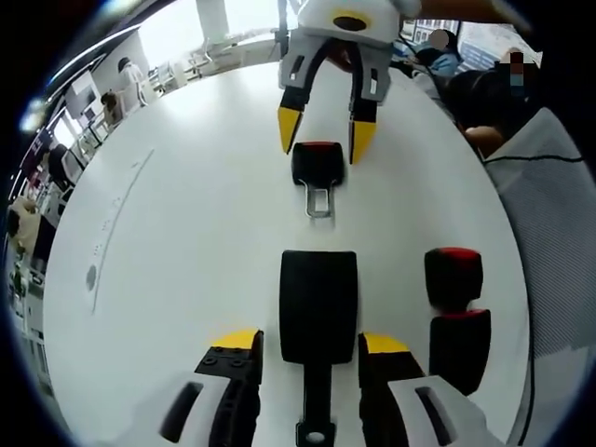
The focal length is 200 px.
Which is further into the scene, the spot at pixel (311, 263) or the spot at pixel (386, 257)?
The spot at pixel (386, 257)
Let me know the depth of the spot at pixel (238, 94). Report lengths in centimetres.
29.4 cm
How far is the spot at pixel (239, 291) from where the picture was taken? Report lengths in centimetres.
14.3 cm
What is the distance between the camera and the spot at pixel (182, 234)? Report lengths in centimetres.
16.7 cm
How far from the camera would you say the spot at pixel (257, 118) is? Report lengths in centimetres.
24.1 cm
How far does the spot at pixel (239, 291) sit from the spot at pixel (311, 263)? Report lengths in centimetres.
6.6 cm
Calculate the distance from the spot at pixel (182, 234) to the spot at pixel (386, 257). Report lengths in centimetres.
18.8 cm
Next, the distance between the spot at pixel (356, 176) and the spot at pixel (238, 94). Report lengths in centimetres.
30.6 cm
